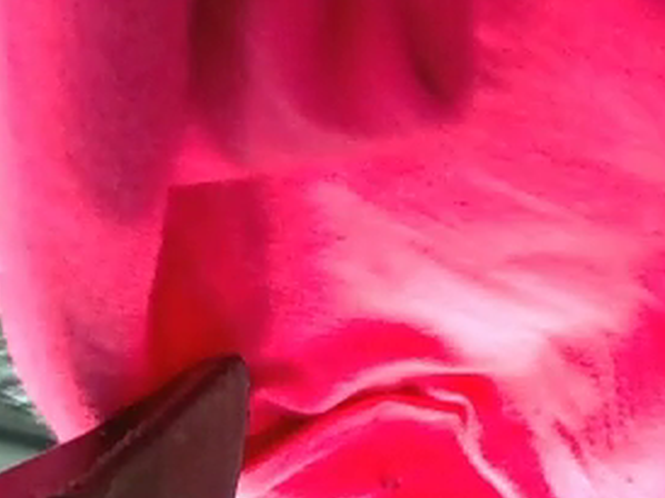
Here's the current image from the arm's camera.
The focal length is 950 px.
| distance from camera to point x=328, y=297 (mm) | 135 |
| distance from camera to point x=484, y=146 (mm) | 103 |
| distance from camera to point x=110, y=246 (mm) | 116 |
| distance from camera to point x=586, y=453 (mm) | 133 |
